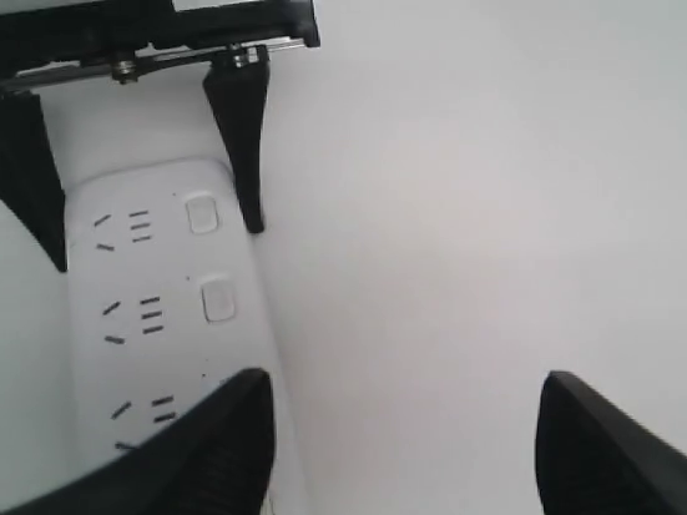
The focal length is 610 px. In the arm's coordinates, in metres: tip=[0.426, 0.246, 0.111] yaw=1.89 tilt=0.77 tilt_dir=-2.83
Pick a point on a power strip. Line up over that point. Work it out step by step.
Power strip: at (167, 299)
Spot straight below the gripper: (390, 495)
Gap right in the image ≈ -0.089 m
Gap up in the image ≈ 0.071 m
Image right, in the arm's axes = (cos(yaw), sin(yaw)) = (cos(1.89), sin(1.89)) = (-0.314, 0.949)
Image up, in the arm's axes = (-sin(yaw), cos(yaw)) = (-0.949, -0.314)
Move = gap right · image right + gap up · image up = -0.089 · (-0.314, 0.949) + 0.071 · (-0.949, -0.314) = (-0.039, -0.107) m
New position = tip + move = (0.426, 0.246) + (-0.039, -0.107) = (0.387, 0.139) m
Distance to move = √((-0.039)² + (-0.107)²) = 0.114 m
Lined up before moving (within 0.02 m)? 0.114 ≥ 0.02, so no
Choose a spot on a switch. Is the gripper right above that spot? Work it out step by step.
Switch: at (217, 292)
Spot straight below the gripper: (390, 495)
Gap right in the image ≈ -0.071 m
Gap up in the image ≈ 0.074 m
Image right, in the arm's axes = (cos(yaw), sin(yaw)) = (cos(1.89), sin(1.89)) = (-0.314, 0.949)
Image up, in the arm's axes = (-sin(yaw), cos(yaw)) = (-0.949, -0.314)
Move = gap right · image right + gap up · image up = -0.071 · (-0.314, 0.949) + 0.074 · (-0.949, -0.314) = (-0.048, -0.091) m
New position = tip + move = (0.426, 0.246) + (-0.048, -0.091) = (0.378, 0.155) m
Distance to move = √((-0.048)² + (-0.091)²) = 0.103 m
Lined up (within 0.02 m)? 0.103 ≥ 0.02, so no
